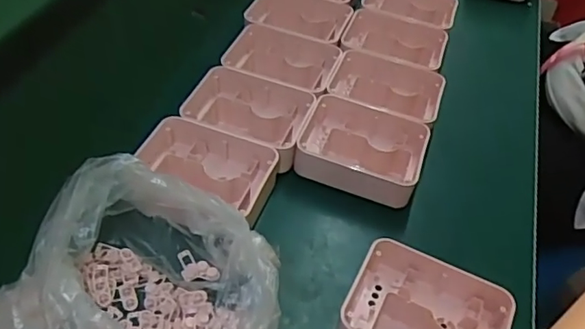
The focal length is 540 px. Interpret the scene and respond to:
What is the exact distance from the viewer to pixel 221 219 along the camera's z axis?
447 mm

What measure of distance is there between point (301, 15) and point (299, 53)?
0.198 feet

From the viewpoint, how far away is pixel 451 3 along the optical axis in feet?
2.51

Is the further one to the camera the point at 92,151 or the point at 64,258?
the point at 92,151

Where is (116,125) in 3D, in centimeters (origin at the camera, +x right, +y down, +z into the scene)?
(-35.0, -7.8, 107.7)

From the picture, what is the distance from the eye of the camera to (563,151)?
854 mm

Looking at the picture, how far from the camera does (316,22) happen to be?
2.276 feet

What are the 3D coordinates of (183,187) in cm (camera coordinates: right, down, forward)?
(-8.9, 1.9, 44.6)

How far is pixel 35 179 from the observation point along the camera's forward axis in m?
1.06

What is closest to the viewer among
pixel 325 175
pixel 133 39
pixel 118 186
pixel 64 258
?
pixel 64 258

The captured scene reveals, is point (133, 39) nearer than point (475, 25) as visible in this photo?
No

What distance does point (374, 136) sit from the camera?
608 millimetres

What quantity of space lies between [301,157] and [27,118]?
27.08 inches

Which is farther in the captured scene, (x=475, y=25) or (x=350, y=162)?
(x=475, y=25)

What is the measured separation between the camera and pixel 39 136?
3.397ft

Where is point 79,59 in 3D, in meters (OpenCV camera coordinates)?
(-0.389, -0.191, 0.992)

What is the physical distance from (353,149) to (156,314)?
0.26 metres

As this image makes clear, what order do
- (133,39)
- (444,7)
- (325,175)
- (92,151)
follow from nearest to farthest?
(325,175) → (444,7) → (133,39) → (92,151)

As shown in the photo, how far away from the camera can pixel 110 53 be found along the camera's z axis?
0.99 m

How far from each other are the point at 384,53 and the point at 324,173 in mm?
204

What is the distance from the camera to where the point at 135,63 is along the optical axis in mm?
1013

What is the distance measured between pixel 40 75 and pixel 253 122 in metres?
0.60

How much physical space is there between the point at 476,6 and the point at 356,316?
61.8cm
